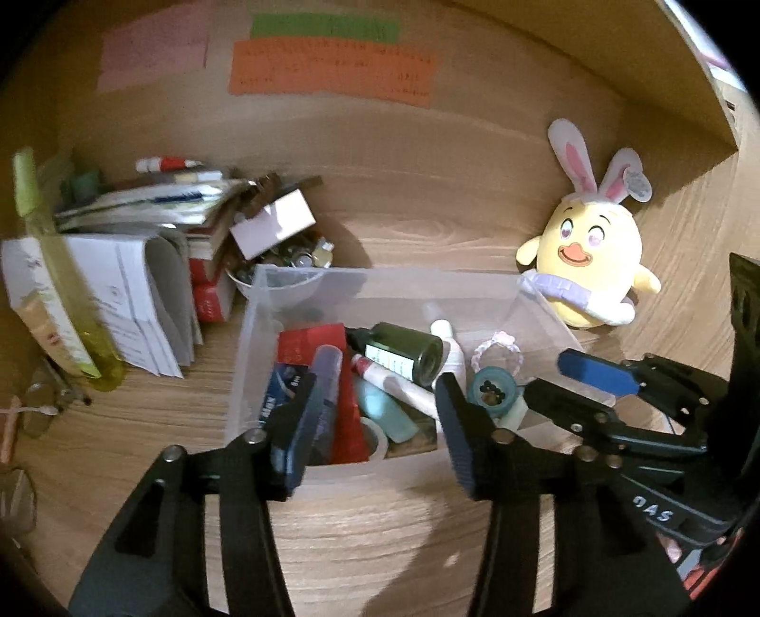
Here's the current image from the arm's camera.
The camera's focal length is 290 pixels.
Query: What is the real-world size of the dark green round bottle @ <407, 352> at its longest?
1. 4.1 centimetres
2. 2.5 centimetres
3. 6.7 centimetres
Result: 3. 6.7 centimetres
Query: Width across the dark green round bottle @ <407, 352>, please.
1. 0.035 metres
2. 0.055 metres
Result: 1. 0.035 metres
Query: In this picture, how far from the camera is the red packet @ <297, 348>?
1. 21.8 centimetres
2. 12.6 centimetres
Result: 1. 21.8 centimetres
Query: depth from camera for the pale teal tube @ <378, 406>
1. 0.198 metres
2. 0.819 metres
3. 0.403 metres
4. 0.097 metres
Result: 1. 0.198 metres
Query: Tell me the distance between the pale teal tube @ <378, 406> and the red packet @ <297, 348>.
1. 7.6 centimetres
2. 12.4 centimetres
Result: 1. 7.6 centimetres
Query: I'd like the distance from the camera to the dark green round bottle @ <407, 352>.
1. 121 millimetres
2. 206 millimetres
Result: 2. 206 millimetres
